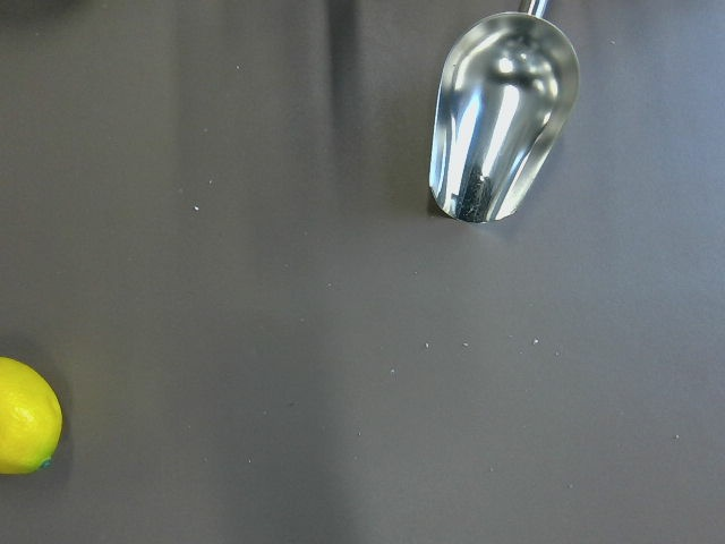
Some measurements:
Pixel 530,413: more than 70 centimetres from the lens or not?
no
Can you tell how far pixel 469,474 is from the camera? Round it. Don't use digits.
thirty-eight centimetres
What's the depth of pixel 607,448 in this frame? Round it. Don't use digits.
thirty-eight centimetres
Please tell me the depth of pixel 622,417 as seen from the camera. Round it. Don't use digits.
thirty-nine centimetres
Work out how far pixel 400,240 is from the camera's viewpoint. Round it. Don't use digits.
forty centimetres
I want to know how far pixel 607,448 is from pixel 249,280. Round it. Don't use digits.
twenty-nine centimetres
